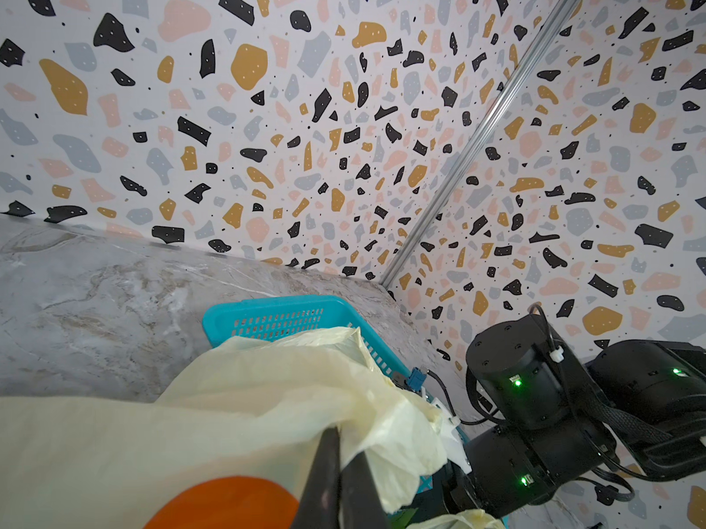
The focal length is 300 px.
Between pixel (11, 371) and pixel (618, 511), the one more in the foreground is pixel (11, 371).
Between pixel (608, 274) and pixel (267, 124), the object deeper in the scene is pixel (608, 274).
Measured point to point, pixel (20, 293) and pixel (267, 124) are 429 millimeters apart.
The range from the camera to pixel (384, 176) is 790 millimeters.
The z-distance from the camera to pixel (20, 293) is 334 millimeters.
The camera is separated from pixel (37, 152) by 418 millimeters.
